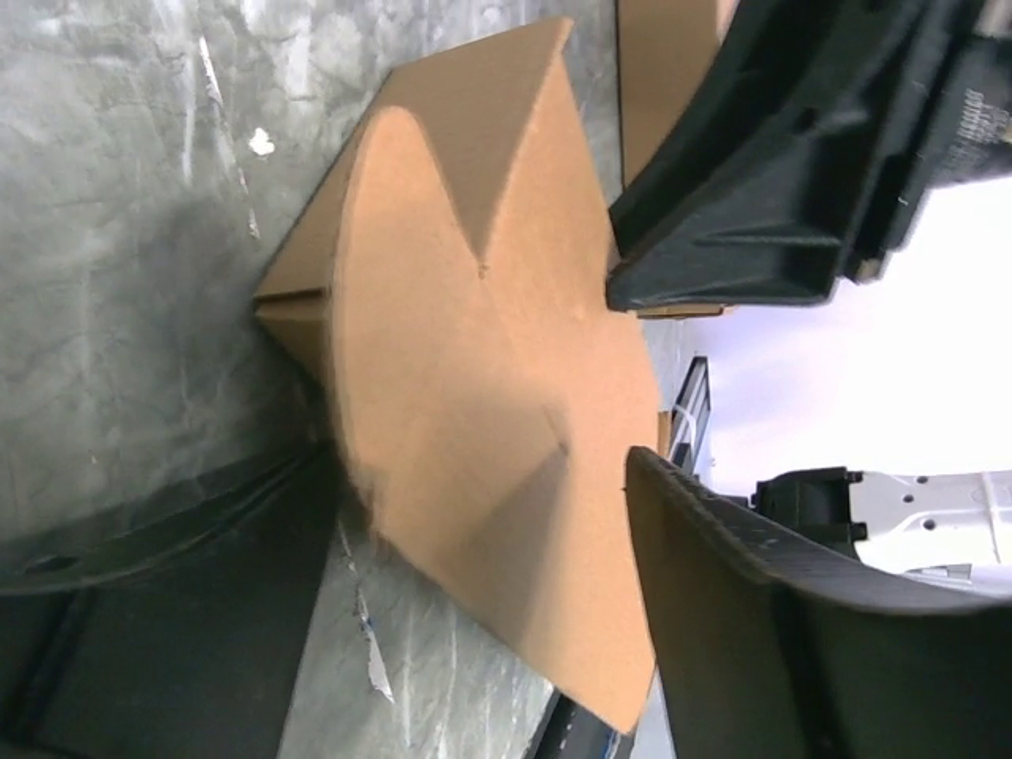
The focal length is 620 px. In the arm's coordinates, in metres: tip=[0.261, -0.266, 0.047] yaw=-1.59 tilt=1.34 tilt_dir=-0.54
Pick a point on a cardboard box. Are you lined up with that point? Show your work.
Cardboard box: pixel (434, 285)
Where the gripper would land if lowered straight down: (479, 457)
Offset right in the image: about -0.049 m
Offset up in the image: about 0.028 m
Image right, in the arm's axes = (cos(yaw), sin(yaw)) = (cos(-1.59), sin(-1.59)) = (-0.019, -1.000)
Image up, in the arm's axes = (-sin(yaw), cos(yaw)) = (1.000, -0.019)
Move = offset right * image right + offset up * image up = -0.049 * (-0.019, -1.000) + 0.028 * (1.000, -0.019) = (0.029, 0.048) m
Goal = tip + move = (0.261, -0.266) + (0.029, 0.048) = (0.290, -0.218) m
Length of the move = sqrt(0.029^2 + 0.048^2) = 0.056 m
Lined up (within 0.02 m)? 0.056 >= 0.02, so no
